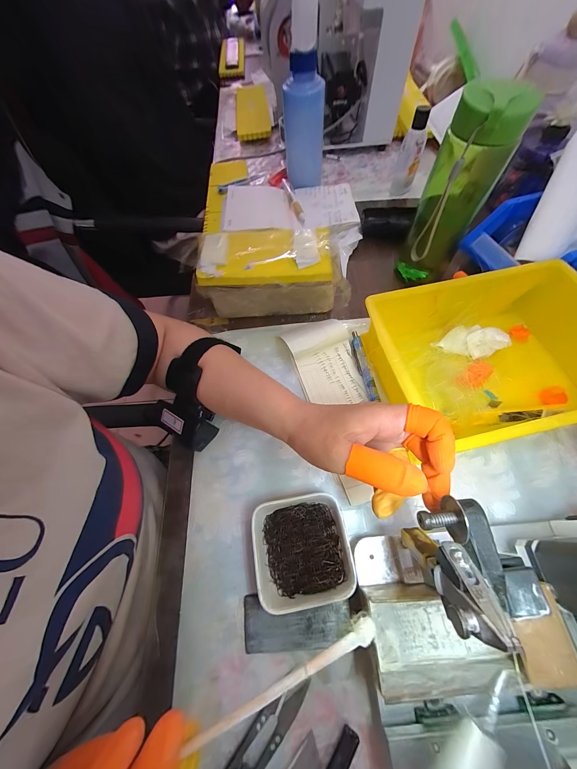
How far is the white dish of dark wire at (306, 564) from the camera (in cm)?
24.0
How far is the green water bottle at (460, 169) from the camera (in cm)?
32.7
